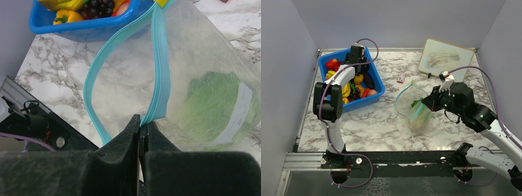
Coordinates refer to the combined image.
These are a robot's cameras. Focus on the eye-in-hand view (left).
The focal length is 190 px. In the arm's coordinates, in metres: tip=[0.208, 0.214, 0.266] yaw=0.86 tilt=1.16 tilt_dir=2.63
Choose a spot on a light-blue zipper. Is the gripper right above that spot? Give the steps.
Light-blue zipper: at (161, 68)
Spot straight below the gripper: (198, 131)
Offset right in the image ≈ 0.022 m (measured parallel to the ground, though from here the point appears left of the landing spot)
Offset up in the image ≈ 0.032 m
Image right, in the arm's axes = (cos(yaw), sin(yaw)) = (cos(0.86), sin(0.86)) = (0.652, 0.758)
Image up, in the arm's axes = (-sin(yaw), cos(yaw)) = (-0.758, 0.652)
Move = offset right * image right + offset up * image up = 0.022 * (0.652, 0.758) + 0.032 * (-0.758, 0.652) = (-0.010, 0.038) m
New position = tip + move = (0.208, 0.214) + (-0.010, 0.038) = (0.198, 0.252) m
Distance to move = sqrt((-0.010)^2 + 0.038^2) = 0.039 m
Lined up (within 0.02 m)? 0.039 >= 0.02, so no
